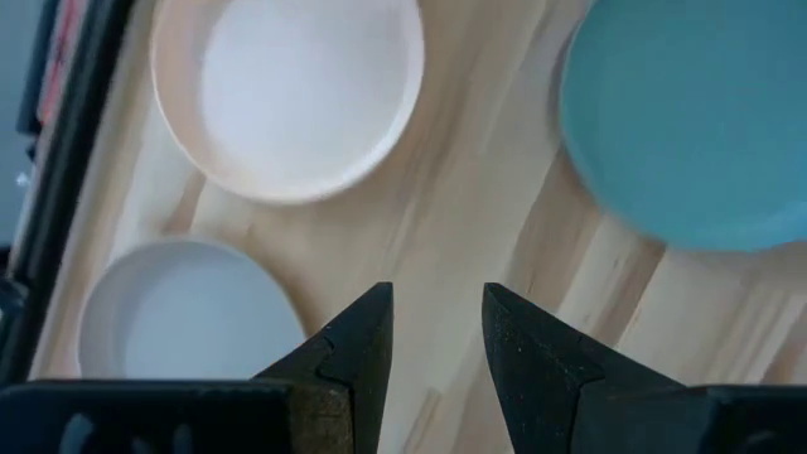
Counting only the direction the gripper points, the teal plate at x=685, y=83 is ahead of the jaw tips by 16.7 centimeters.
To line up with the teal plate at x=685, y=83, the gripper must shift right.
